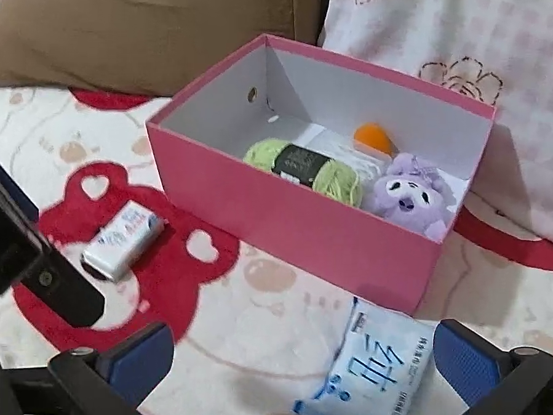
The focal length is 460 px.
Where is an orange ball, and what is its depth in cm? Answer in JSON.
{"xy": [373, 137], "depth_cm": 50.5}
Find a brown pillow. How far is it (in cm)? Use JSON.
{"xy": [157, 0], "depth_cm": 54.0}
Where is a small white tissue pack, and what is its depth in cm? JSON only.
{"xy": [123, 244], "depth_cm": 41.3}
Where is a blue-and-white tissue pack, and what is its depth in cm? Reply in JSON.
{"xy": [366, 382], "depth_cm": 32.9}
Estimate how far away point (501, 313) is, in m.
0.392
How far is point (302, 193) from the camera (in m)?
0.348
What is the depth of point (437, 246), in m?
0.314
